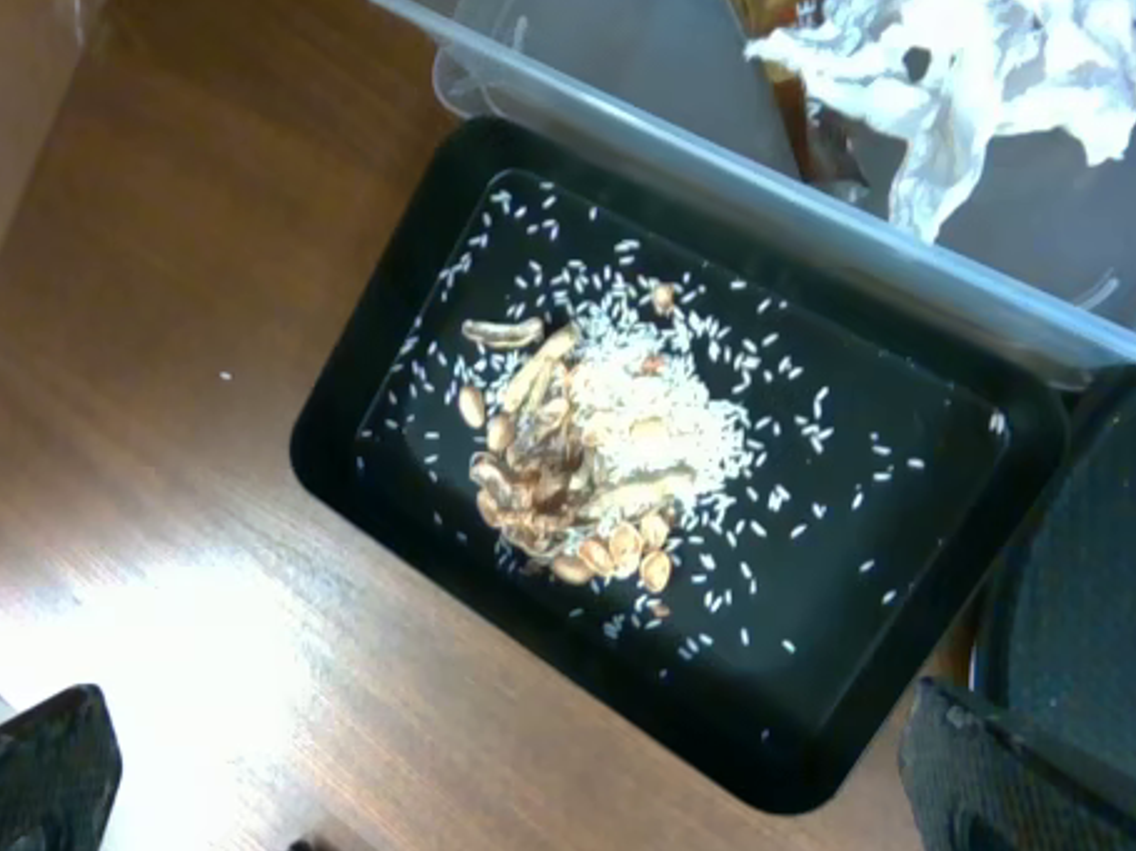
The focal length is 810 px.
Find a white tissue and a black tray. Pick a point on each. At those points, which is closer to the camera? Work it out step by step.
White tissue: pixel (1039, 51), depth: about 27.8 cm
Black tray: pixel (767, 709), depth: about 34.0 cm
Depths: 27.8 < 34.0
Answer: white tissue
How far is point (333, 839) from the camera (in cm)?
41.2
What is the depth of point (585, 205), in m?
0.37
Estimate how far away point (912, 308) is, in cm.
30.9
